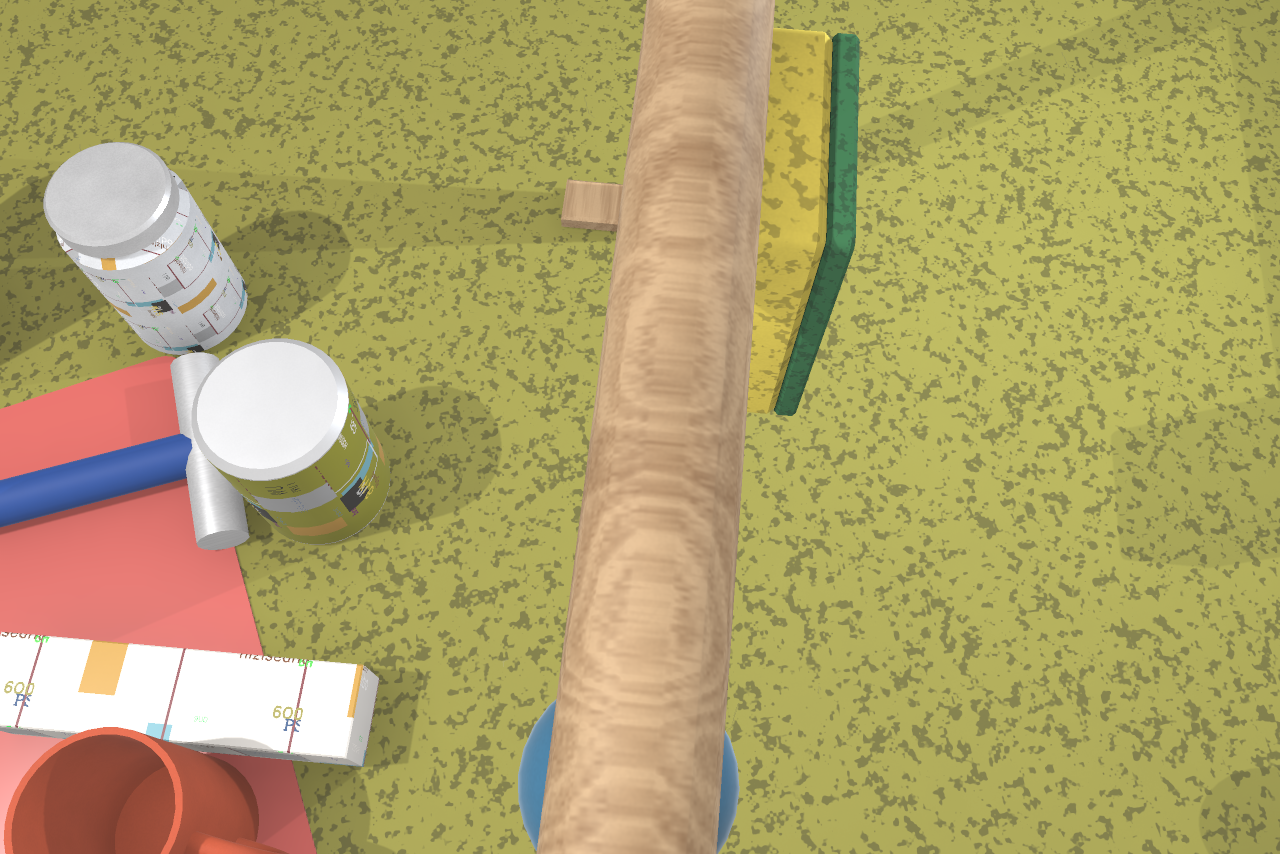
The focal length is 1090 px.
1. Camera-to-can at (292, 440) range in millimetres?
509 mm
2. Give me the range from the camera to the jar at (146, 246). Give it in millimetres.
550 mm
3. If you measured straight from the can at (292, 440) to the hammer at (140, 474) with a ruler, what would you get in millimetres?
139 mm
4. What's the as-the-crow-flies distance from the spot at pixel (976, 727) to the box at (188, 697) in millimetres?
397 mm
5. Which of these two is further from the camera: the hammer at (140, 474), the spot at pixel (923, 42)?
the spot at pixel (923, 42)
